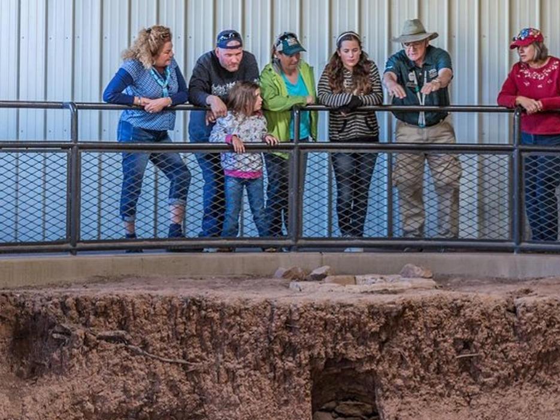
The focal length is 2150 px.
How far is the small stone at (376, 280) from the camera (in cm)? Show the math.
Opposite edges: (355, 280), (402, 277)
Physical size ≈ 34.4 cm
Apparent size = sqrt((402 - 355)^2 + (280 - 277)^2) = 47 px
Depth = focal length * physical size / apparent size = 2150 * 34.4 / 47 = 1573.6 cm
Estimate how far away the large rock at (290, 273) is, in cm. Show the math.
Opposite edges: (273, 274), (307, 274)
Physical size ≈ 25.1 cm
Apparent size = 307 - 273 = 34 px
Depth = focal length * physical size / apparent size = 2150 * 25.1 / 34 = 1587.2 cm
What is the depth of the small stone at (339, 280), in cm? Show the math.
Opposite edges: (323, 280), (355, 280)
Physical size ≈ 23.6 cm
Apparent size = 355 - 323 = 32 px
Depth = focal length * physical size / apparent size = 2150 * 23.6 / 32 = 1585.6 cm
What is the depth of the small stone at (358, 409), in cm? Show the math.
Opposite edges: (334, 407), (376, 410)
Physical size ≈ 30.3 cm
Apparent size = sqrt((376 - 334)^2 + (410 - 407)^2) = 42 px
Depth = focal length * physical size / apparent size = 2150 * 30.3 / 42 = 1551.1 cm
